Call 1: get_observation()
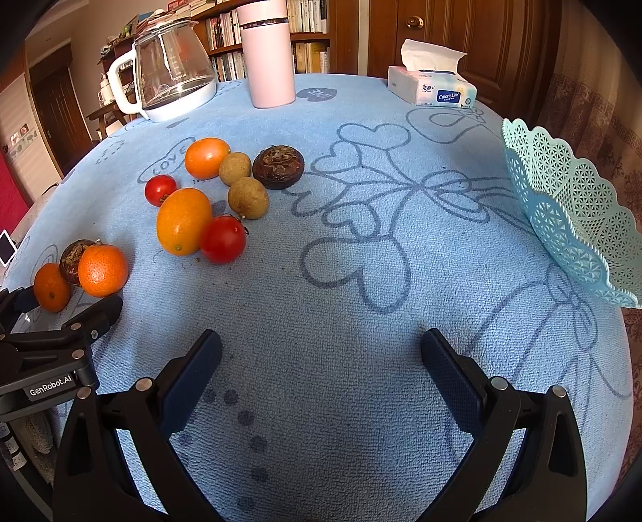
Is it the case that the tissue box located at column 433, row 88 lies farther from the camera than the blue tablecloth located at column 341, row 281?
yes

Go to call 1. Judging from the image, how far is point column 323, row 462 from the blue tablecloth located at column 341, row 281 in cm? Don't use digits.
nine centimetres

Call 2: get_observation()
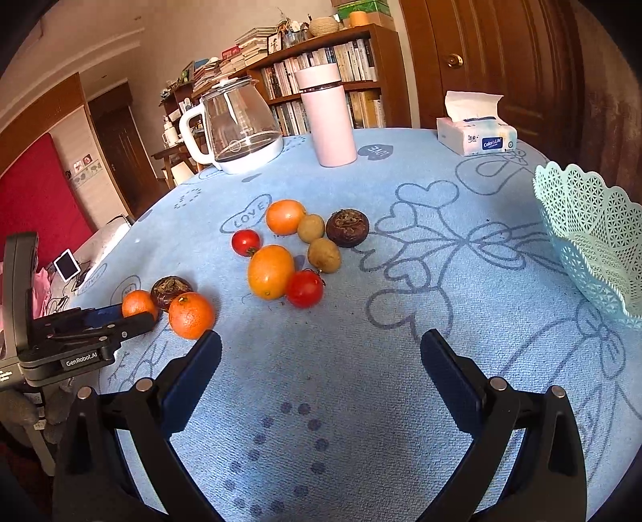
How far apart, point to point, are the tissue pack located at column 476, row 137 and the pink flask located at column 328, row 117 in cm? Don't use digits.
twenty-three centimetres

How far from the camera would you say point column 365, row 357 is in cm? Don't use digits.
fourteen centimetres

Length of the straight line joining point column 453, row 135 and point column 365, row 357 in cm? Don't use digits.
thirty-seven centimetres

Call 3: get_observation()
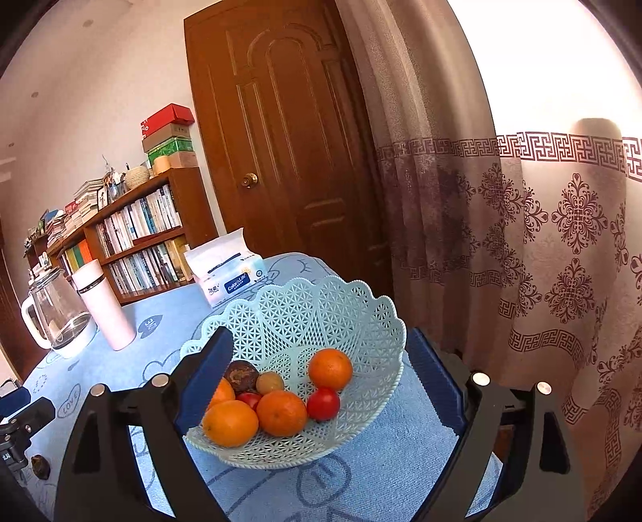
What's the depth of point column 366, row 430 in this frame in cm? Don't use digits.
sixteen centimetres

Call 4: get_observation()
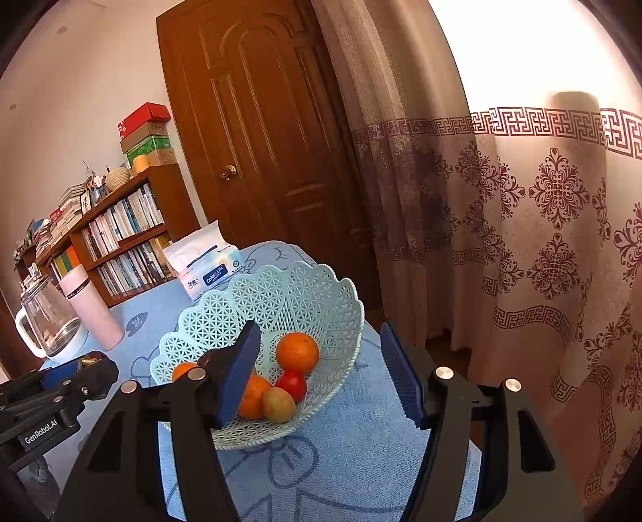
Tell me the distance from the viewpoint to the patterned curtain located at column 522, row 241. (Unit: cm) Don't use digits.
thirty-three centimetres

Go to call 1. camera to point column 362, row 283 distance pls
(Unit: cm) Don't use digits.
thirteen centimetres

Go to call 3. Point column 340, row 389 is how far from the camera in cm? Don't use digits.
nineteen centimetres

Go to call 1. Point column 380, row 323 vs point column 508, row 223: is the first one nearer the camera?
yes

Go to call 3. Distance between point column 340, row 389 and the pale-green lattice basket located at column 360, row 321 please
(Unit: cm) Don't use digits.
eight centimetres

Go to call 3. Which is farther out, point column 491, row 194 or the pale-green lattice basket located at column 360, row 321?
point column 491, row 194

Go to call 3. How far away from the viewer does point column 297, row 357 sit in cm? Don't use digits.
twenty-five centimetres

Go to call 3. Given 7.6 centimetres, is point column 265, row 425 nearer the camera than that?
no

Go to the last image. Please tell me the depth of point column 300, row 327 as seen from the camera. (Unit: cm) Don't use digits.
twenty-seven centimetres

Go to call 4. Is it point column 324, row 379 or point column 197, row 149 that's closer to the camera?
point column 324, row 379

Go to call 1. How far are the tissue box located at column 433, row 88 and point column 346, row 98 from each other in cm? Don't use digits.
thirteen centimetres

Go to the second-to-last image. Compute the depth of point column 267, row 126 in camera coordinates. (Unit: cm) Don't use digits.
one hundred centimetres

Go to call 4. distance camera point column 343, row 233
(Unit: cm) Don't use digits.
one hundred twenty-one centimetres

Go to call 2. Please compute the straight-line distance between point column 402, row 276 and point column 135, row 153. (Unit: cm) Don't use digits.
five hundred forty-six centimetres

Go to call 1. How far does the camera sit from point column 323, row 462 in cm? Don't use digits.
eight centimetres

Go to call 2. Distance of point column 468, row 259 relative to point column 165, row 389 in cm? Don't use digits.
twenty-one centimetres

